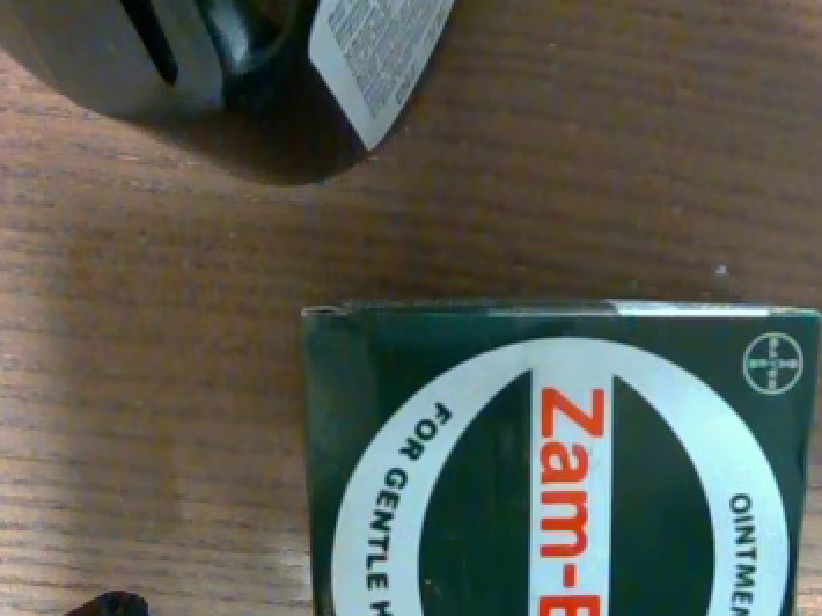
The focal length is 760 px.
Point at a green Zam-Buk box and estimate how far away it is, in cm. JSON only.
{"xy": [559, 445], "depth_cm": 8.7}
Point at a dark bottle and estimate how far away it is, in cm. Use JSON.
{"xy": [248, 49], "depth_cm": 5.7}
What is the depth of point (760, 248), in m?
0.114
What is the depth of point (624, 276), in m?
0.113
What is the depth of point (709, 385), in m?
0.089
